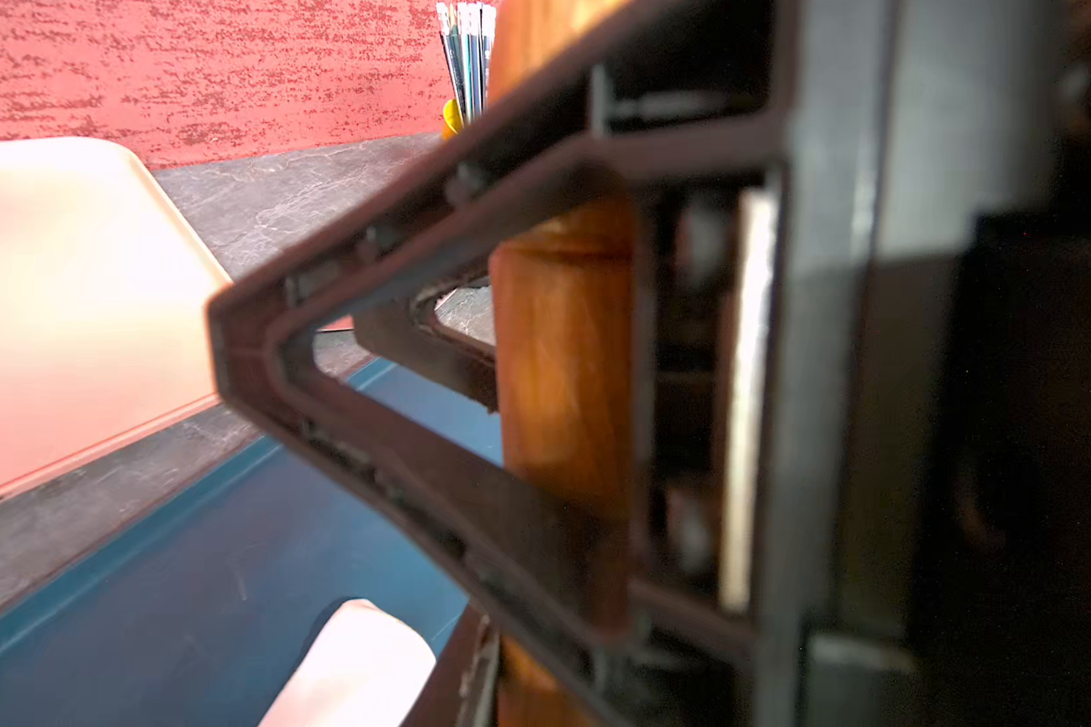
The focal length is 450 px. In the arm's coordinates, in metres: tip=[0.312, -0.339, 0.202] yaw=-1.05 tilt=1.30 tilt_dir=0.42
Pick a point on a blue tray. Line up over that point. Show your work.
Blue tray: pixel (168, 635)
Going straight down, the gripper lands at: (453, 719)
Offset right in the image ≈ -0.133 m
Offset up in the image ≈ 0.022 m
Image right, in the arm's axes = (cos(yaw), sin(yaw)) = (cos(-1.05), sin(-1.05)) = (0.498, -0.867)
Image up, in the arm's axes = (-sin(yaw), cos(yaw)) = (0.867, 0.498)
Move = offset right × image right + offset up × image up = -0.133 × (0.498, -0.867) + 0.022 × (0.867, 0.498) = (-0.047, 0.126) m
Goal = tip + move = (0.312, -0.339) + (-0.047, 0.126) = (0.265, -0.213) m
Length of the move = √((-0.047)² + 0.126²) = 0.134 m
Lined up before moving (within 0.02 m)? 0.134 ≥ 0.02, so no
